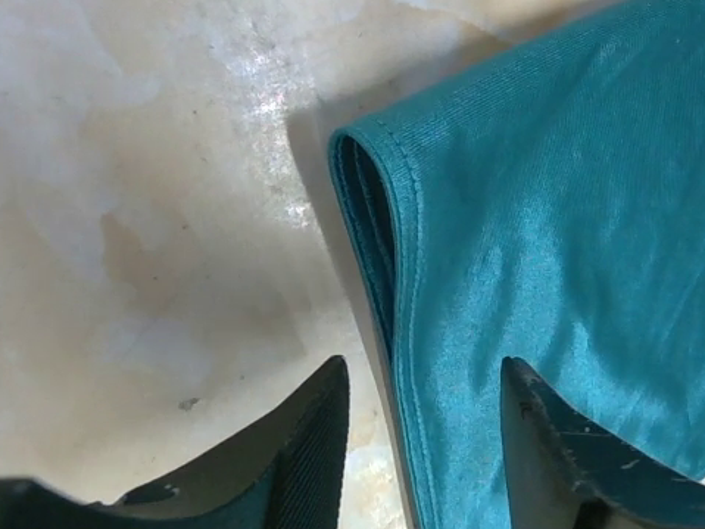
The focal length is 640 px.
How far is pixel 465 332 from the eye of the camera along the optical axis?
17.8 centimetres

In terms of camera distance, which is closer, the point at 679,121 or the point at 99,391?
the point at 99,391

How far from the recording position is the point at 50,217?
122mm

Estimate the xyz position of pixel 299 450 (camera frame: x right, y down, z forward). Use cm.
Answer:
(-0.7, 2.7, 9.3)

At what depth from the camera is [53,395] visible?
0.434ft

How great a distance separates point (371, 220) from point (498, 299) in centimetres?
5.1

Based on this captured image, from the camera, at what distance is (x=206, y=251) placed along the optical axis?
139mm

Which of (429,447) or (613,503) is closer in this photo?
(613,503)

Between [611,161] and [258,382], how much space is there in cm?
12.5

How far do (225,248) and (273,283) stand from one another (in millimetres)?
14

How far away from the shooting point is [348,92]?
0.143 m

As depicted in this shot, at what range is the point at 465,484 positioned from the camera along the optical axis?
203 millimetres

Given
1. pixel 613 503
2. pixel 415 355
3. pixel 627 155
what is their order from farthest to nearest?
1. pixel 627 155
2. pixel 415 355
3. pixel 613 503

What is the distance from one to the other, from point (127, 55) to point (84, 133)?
0.052 ft

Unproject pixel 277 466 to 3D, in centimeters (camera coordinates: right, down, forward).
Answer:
(-1.0, 2.7, 8.5)

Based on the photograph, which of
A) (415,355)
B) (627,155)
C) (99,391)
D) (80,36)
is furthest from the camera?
(627,155)

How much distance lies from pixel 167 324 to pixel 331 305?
0.039m

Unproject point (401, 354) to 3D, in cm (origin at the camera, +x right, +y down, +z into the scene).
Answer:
(1.3, 2.4, 16.7)

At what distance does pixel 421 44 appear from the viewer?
148mm

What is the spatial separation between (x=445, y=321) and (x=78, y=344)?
0.089 m

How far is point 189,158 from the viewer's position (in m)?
0.131

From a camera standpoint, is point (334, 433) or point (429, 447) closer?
point (334, 433)

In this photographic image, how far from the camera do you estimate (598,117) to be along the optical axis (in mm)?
179
